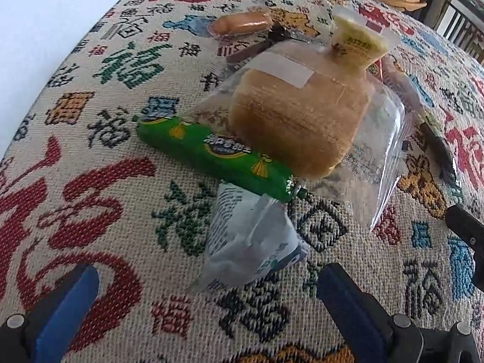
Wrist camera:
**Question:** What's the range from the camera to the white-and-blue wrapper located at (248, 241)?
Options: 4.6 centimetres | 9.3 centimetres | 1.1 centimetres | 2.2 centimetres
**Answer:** 9.3 centimetres

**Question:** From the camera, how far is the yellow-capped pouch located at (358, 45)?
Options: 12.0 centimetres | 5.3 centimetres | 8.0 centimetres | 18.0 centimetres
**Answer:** 12.0 centimetres

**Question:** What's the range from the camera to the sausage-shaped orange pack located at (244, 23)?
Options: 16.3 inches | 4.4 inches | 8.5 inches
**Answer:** 8.5 inches

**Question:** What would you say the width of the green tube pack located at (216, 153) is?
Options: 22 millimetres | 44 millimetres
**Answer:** 22 millimetres

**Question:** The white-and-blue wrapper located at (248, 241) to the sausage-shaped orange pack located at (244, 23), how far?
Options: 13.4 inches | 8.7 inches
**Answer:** 8.7 inches

